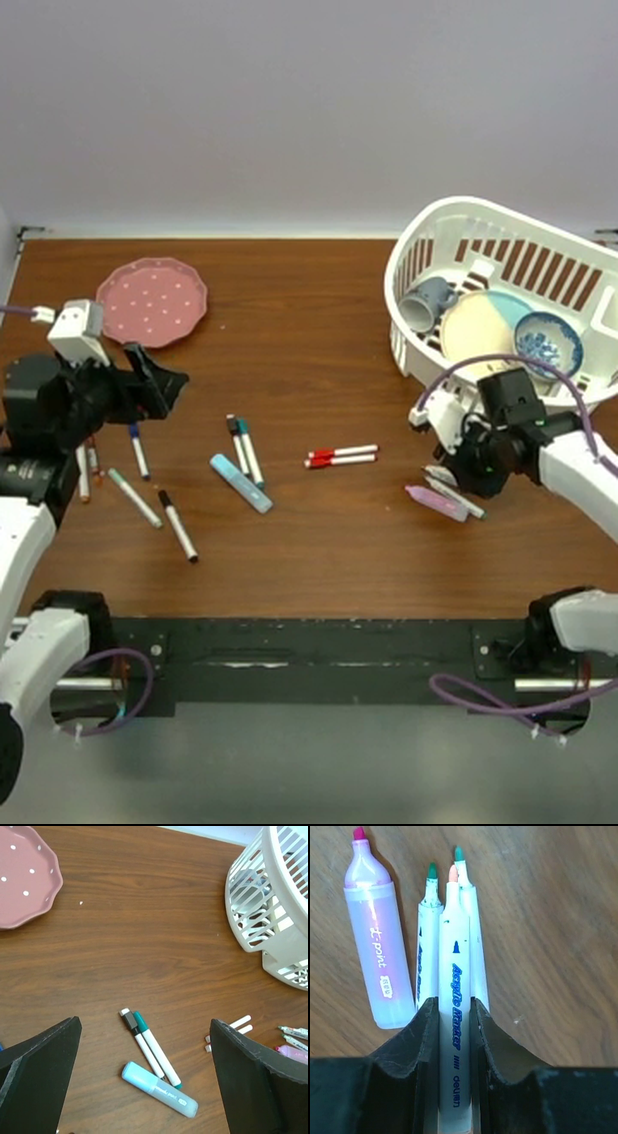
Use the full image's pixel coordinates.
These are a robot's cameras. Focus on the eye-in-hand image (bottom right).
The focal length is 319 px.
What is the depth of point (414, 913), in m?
0.165
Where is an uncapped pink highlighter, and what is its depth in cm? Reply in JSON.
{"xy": [377, 949], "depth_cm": 15.8}
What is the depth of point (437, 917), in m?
0.159
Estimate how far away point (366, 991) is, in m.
0.181
